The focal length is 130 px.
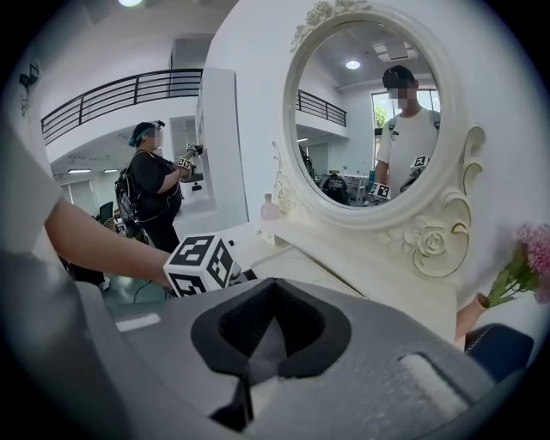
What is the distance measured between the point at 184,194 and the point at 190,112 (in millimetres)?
1981

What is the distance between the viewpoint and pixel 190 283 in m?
0.12

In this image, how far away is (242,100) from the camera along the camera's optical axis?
2.275ft

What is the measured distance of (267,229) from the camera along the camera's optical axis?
1.622 ft

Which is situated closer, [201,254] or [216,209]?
[201,254]

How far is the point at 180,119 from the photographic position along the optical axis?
81.55 inches

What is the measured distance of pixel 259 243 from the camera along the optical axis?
55.6 centimetres

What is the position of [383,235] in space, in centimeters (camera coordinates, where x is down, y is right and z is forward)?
(4.5, 26.2, 25.7)

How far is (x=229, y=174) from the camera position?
0.96 metres

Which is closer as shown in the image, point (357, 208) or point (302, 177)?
point (357, 208)

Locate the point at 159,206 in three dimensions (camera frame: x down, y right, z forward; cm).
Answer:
(-6.9, -83.6, 76.2)

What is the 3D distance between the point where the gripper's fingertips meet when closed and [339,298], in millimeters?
61

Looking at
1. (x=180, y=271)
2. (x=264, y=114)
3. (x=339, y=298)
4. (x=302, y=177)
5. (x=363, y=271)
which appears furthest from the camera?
(x=264, y=114)

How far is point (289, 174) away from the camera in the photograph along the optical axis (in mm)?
475

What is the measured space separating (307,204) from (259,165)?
452 millimetres

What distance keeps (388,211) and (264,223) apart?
0.43m

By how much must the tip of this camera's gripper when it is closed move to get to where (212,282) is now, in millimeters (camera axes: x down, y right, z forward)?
(24, -65, 26)

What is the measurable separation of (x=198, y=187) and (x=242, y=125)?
4.544 ft

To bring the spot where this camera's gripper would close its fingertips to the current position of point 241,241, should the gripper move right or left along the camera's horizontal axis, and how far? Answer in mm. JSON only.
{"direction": "left", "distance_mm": 147}

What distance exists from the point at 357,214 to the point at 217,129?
1011 mm

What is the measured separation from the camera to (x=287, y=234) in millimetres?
444

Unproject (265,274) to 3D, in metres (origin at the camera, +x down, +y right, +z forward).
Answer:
(0.141, -0.021, 0.298)

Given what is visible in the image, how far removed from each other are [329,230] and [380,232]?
157 millimetres

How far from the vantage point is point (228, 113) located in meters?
0.79

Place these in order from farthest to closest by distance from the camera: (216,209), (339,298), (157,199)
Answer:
(216,209) > (157,199) > (339,298)

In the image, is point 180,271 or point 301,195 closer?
point 180,271

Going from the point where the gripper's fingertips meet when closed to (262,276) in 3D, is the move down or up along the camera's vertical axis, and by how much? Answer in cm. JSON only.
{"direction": "down", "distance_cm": 9.1}
